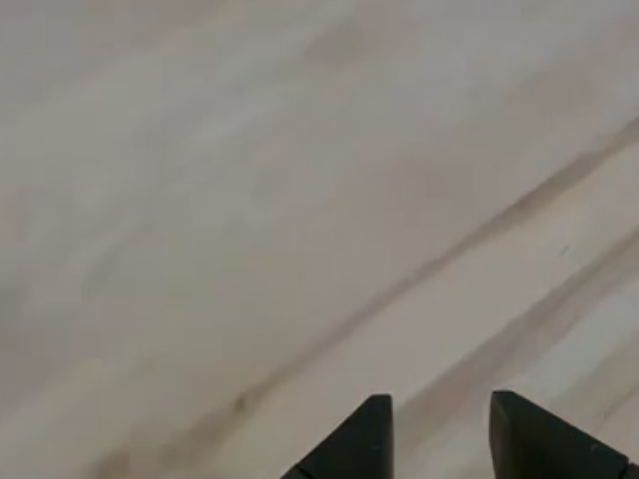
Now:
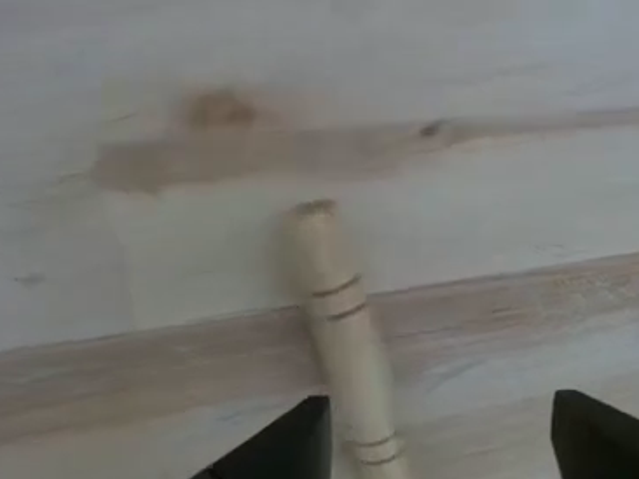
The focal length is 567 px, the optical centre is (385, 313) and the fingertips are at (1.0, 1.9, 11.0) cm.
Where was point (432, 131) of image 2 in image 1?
[241, 404]
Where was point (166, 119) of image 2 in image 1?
out of view
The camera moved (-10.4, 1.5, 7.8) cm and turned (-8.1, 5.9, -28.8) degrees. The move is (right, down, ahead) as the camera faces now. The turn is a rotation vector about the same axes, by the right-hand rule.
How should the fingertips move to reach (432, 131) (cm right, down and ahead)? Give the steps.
Match in image 1: (241, 404)
Lens distortion: small
With the camera's turn undone = (241, 404) rotated by (8.1, -5.9, 28.8) degrees = (173, 231)
Shift in x = 173 - 432 = -259 px
Pixels from centre = 173 - 385 = -212 px
Depth = (focal length * move right - pixels from centre * move ahead) / shift = (567 * (-10.4) - (-212) * 7.8) / (-259) = (-5896.8 - (-1653.6)) / (-259) = -4243.2 / (-259) = 16.4 cm
Right of the camera = (x - centre x) * depth / focal length = (432 - 385) * 16.4 / 567 = 1.4 cm
Down from the camera = (y - centre y) * depth / focal length = (131 - 313) * 16.4 / 567 = -5.3 cm
Offset = (right, down, depth) - fingertips = (1.4, -5.3, 16.4) - (1.0, 1.9, 11.0) = (0.4, -7.2, 5.4) cm
Is that point where the fingertips would close? no
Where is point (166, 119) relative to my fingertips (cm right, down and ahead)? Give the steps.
Match in image 1: out of view, so can't triangulate
Depth ~ 14.1 cm
Right of the camera = (x - centre x) * depth / focal length = (166 - 385) * 14.1 / 567 = -5.4 cm
Down from the camera = (y - centre y) * depth / focal length = (119 - 313) * 14.1 / 567 = -4.8 cm
Offset = (right, down, depth) - fingertips = (-5.4, -4.8, 14.1) - (1.0, 1.9, 11.0) = (-6.4, -6.7, 3.1) cm
Is that point where the fingertips would close? no
